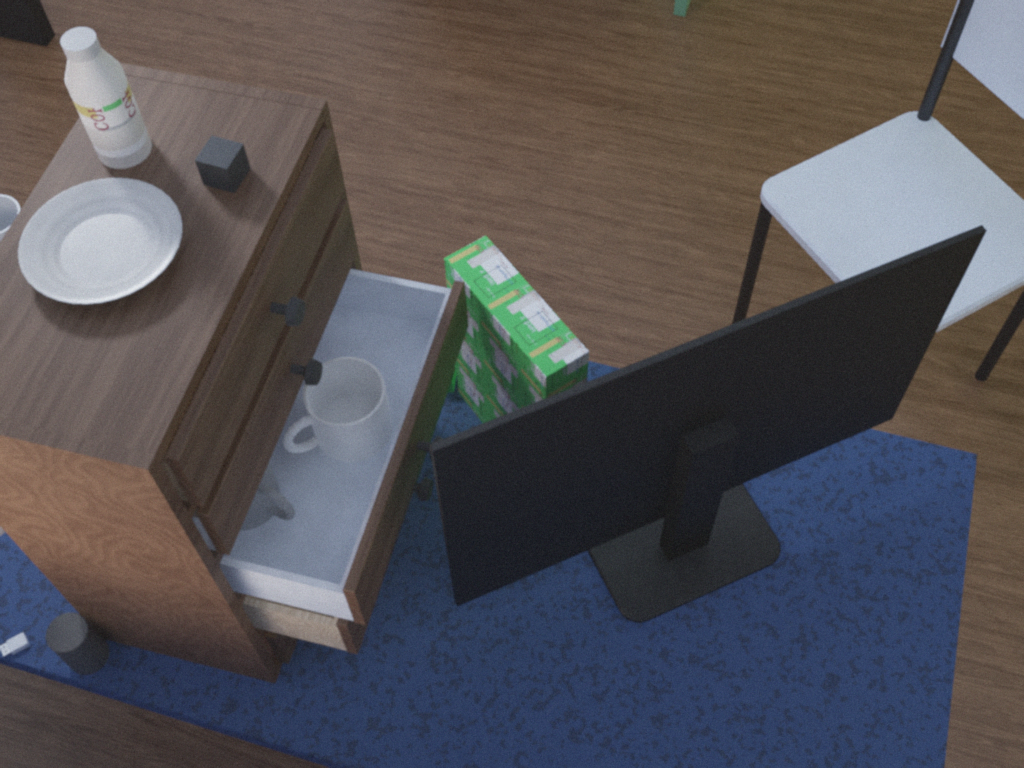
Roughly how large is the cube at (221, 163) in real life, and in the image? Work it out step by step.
Actual span ≈ 4.7 cm
Edge pixels: (197, 157), (248, 171)
Span in the image = √((248 - 197)² + (171 - 157)²) = 53 px
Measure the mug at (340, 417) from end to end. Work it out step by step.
Actual span ≈ 11.1 cm
Edge pixels: (333, 458), (351, 357)
Span in the image = √((351 - 333)² + (458 - 357)²) = 103 px
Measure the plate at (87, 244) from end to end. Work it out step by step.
Actual span ≈ 14.1 cm
Edge pixels: (21, 267), (179, 214)
Span in the image = √((179 - 21)² + (267 - 214)²) = 167 px
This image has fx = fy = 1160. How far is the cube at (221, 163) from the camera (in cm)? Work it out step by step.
Distance = focal length · actual span / span in the image = 1160 · 4.7 / 53 = 102.9 cm
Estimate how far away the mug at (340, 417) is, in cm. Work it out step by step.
Distance = focal length · actual span / span in the image = 1160 · 11.1 / 103 = 125.0 cm
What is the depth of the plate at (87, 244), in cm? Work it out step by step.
Distance = focal length · actual span / span in the image = 1160 · 14.1 / 167 = 97.9 cm
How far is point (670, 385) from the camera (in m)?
1.113
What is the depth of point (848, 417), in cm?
137.7
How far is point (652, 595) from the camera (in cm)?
140.4
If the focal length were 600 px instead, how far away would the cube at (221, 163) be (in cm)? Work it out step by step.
Distance = focal length · actual span / span in the image = 600 · 4.7 / 53 = 53.2 cm
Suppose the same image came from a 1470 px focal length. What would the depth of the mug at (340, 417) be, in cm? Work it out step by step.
Distance = focal length · actual span / span in the image = 1470 · 11.1 / 103 = 158.4 cm
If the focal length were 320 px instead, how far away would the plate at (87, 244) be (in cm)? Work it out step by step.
Distance = focal length · actual span / span in the image = 320 · 14.1 / 167 = 27.0 cm
